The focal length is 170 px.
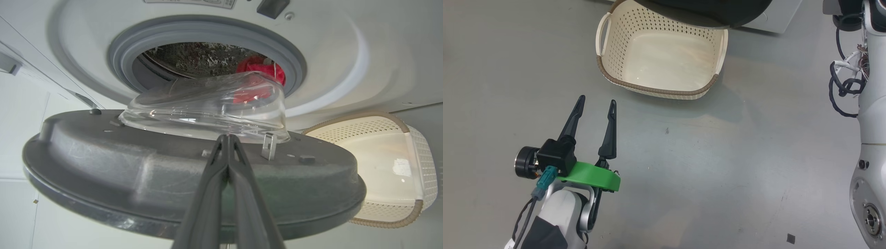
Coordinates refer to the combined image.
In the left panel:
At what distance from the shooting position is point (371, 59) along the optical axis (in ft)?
0.527

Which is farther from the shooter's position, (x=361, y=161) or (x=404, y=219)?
(x=361, y=161)

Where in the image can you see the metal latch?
[269,146]

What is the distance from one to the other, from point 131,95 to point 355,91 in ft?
1.314

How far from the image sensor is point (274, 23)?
14.7 centimetres

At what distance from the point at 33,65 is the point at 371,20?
40.3cm

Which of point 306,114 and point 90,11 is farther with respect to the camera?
point 306,114

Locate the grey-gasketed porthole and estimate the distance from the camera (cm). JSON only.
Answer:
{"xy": [208, 31], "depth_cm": 16.0}

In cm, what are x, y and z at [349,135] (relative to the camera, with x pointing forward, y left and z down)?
(36.6, -28.5, -0.1)

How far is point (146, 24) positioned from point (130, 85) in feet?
0.620

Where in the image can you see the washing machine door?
(138,179)

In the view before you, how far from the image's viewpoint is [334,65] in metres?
0.189

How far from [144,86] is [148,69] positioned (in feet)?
0.119

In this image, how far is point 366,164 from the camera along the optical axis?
0.427 m

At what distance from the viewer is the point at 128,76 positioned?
0.937ft

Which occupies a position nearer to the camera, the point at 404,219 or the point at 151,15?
the point at 151,15

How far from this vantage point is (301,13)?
0.132 metres

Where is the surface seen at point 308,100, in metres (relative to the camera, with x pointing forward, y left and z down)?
(0.294, -0.154, -0.063)

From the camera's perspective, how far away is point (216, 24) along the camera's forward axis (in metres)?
0.154

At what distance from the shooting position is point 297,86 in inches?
9.88
